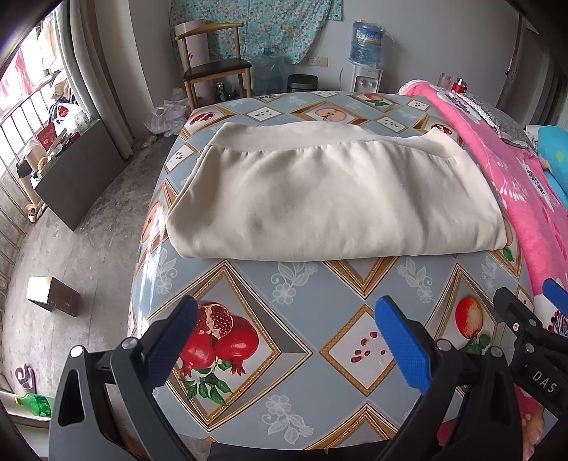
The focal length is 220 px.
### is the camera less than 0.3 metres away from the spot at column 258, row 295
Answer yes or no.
Yes

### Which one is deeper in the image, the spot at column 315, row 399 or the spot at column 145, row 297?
The spot at column 145, row 297 is further.

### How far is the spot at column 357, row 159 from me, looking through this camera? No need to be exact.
Somewhere near 0.25 metres.

